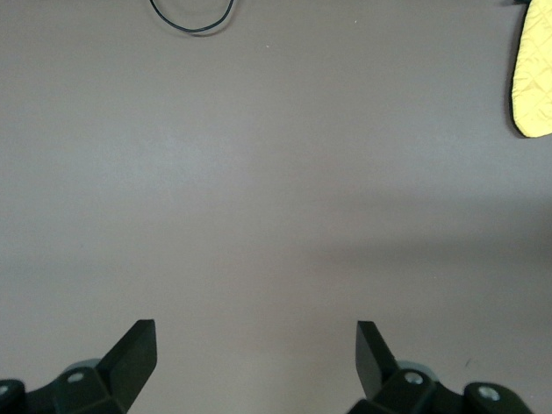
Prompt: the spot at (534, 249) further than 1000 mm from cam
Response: No.

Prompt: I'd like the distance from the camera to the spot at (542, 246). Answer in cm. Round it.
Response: 61 cm.

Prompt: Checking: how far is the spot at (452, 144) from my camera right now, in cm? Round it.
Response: 60 cm.

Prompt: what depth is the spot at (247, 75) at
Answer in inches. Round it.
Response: 23 in.

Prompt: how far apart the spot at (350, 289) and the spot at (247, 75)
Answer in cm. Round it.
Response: 42 cm.

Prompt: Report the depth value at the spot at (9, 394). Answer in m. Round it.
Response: 0.10 m.

